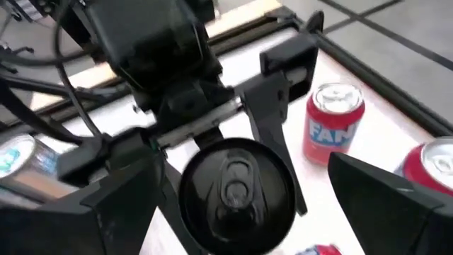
The red can at x=335, y=103 is the target. Which way does the silver can at x=29, y=174 have to move in the image to reach it, right or left?
Answer: Right
Based on this camera view, which vertical direction (down or up) decreases the gripper's distance from the silver can at x=29, y=174?
Answer: Down
From the red can at x=335, y=103, which vertical direction in the image leads to the silver can at x=29, y=174? Say up or down.
Answer: Down
